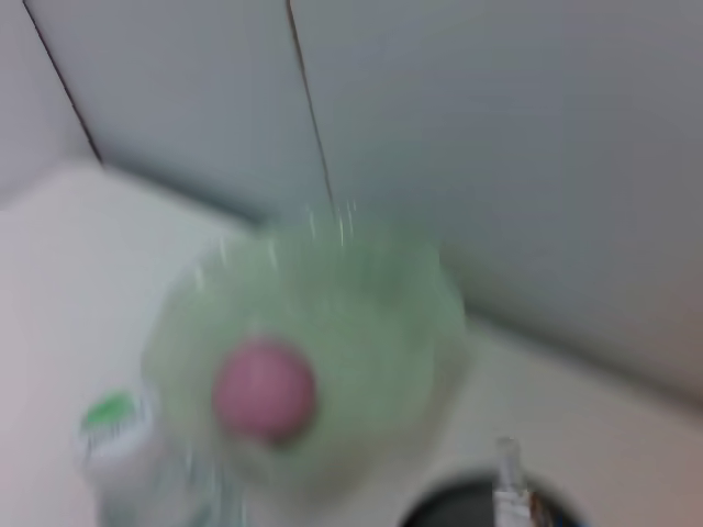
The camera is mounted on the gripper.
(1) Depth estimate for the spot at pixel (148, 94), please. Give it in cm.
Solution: Roughly 64.8 cm.
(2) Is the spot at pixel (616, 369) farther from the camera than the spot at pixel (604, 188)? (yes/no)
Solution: Yes.
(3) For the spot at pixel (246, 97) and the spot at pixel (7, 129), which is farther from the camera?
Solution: The spot at pixel (7, 129).
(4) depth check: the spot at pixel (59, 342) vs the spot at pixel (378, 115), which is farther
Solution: The spot at pixel (59, 342).
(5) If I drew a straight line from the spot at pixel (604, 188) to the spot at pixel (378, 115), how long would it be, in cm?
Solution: Roughly 16.0 cm.
